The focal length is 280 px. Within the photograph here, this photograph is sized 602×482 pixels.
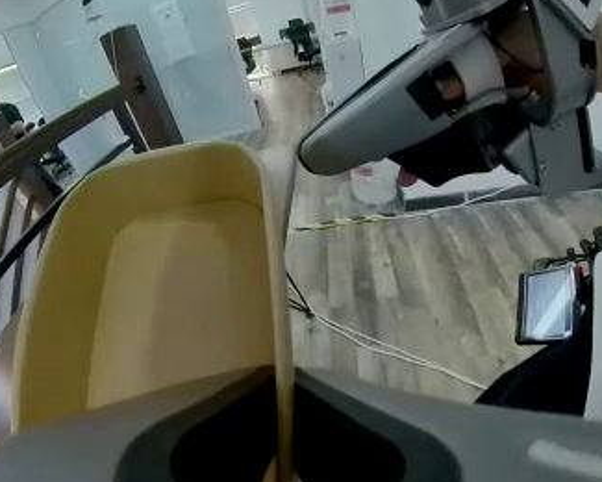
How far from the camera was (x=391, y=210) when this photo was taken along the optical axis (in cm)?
156.5

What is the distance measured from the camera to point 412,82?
10.8 centimetres

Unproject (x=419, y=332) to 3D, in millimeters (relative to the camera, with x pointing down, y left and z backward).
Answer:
(351, -456, -1021)

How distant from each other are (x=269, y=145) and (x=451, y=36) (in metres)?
2.708

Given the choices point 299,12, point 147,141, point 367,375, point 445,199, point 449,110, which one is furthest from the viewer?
point 299,12

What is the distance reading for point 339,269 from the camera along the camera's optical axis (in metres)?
1.340

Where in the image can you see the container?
[160, 291]

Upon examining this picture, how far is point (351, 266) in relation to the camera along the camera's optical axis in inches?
52.83

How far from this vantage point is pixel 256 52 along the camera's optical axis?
4377 millimetres

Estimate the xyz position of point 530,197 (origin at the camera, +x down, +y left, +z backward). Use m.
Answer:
(-0.237, -1.346, -1.397)

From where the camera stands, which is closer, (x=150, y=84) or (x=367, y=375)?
(x=367, y=375)

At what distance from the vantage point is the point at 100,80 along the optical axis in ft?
8.289

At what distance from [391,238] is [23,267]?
245.0cm

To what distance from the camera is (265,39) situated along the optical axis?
422.7cm

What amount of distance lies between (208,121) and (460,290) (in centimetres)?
301.3

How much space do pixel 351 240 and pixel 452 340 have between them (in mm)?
699

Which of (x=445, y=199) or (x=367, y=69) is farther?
(x=367, y=69)

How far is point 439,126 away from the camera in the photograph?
11.7cm
